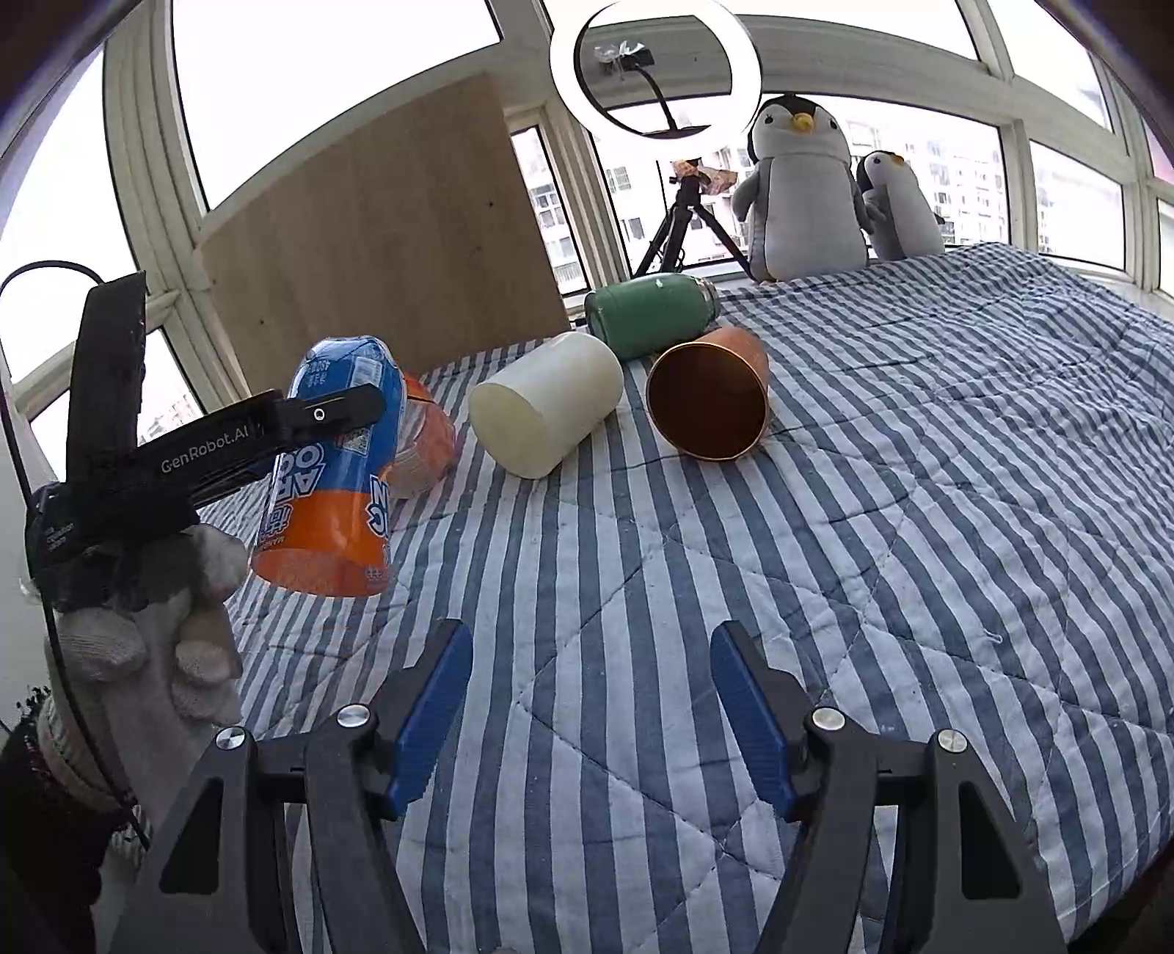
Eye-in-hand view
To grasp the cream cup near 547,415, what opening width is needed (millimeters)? Around 67 mm, I'd say.
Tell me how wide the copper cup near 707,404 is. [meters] Probably around 0.073 m.
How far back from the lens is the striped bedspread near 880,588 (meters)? Close to 0.160 m.
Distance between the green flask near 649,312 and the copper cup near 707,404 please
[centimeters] Somewhere around 15.4 cm.
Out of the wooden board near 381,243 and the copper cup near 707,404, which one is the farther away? The wooden board is the more distant one.
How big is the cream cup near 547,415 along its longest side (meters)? It comes to about 0.110 m.
